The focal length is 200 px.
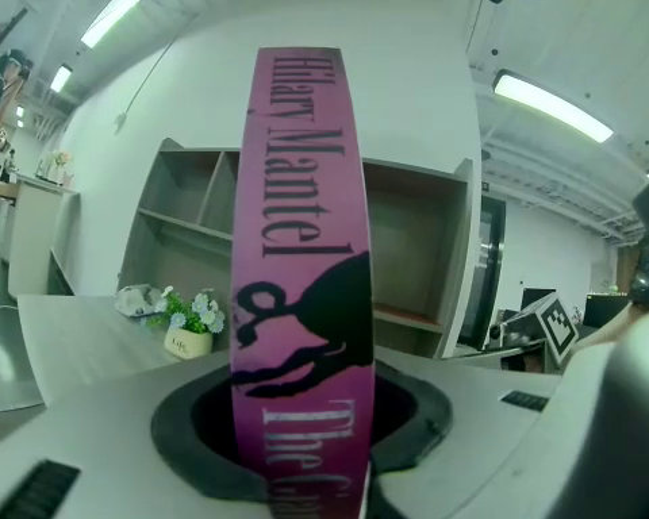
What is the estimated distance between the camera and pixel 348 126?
0.081 m

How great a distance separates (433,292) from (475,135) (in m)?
0.460

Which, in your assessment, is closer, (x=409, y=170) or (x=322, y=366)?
(x=322, y=366)

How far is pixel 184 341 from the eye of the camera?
17.15 inches

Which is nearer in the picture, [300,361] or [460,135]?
[300,361]

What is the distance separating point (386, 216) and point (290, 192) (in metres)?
0.454

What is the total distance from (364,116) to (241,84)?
0.556m

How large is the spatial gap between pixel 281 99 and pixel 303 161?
0.133 feet

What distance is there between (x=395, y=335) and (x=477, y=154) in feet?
1.728

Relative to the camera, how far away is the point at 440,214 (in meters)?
0.463

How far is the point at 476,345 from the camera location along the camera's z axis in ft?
9.120

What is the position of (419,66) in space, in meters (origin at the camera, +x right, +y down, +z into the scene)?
(0.345, -0.640, 0.491)

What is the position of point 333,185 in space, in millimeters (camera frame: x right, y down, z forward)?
(4, -29, 78)

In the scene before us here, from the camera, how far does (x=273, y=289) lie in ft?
0.233

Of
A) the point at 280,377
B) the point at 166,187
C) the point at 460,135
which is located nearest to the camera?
the point at 280,377

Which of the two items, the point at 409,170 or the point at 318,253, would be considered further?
the point at 409,170

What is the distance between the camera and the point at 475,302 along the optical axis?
9.289 ft

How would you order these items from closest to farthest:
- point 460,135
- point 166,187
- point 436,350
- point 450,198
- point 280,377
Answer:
point 280,377, point 436,350, point 450,198, point 460,135, point 166,187

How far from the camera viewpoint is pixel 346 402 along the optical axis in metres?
0.068

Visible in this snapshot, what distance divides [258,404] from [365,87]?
0.772 meters

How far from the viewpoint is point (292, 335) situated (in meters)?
0.070

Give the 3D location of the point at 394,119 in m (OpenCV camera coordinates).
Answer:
(0.209, -0.396, 0.497)

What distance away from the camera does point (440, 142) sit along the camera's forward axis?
0.472 meters
